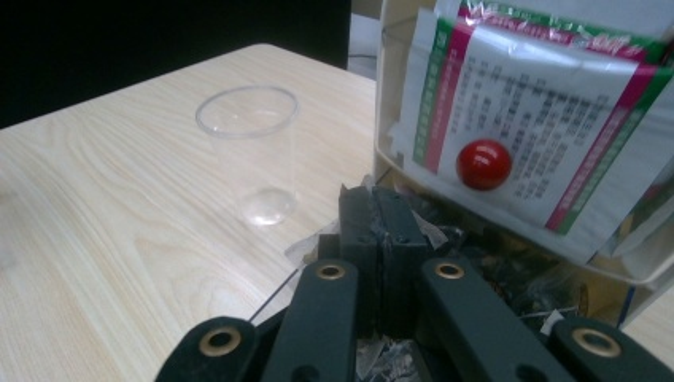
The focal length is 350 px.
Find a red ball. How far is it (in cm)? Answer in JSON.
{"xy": [484, 164], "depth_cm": 11.2}
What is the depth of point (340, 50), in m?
1.32
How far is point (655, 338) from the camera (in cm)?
21.2
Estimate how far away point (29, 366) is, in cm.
20.4
